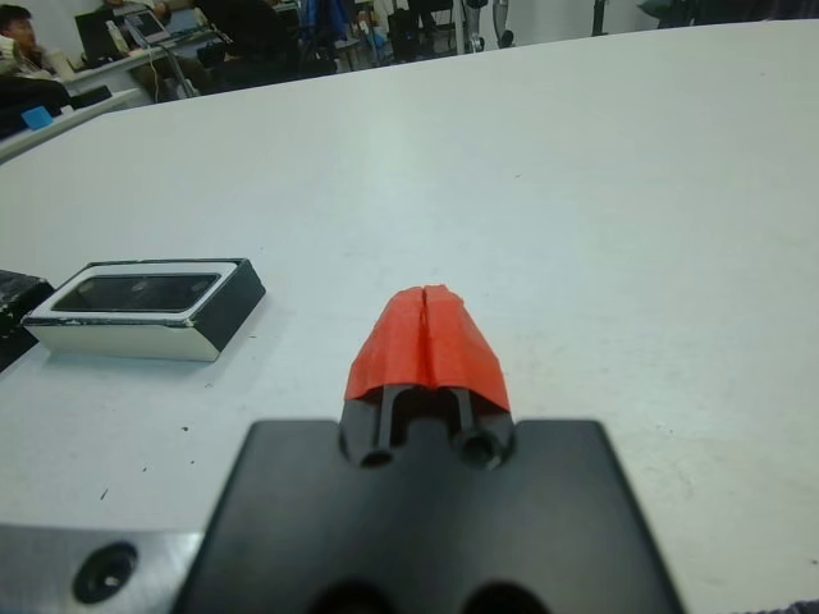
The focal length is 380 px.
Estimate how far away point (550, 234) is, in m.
0.19
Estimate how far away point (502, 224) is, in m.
0.20
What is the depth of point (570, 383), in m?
0.12
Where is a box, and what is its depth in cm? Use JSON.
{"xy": [177, 310], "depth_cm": 16.0}
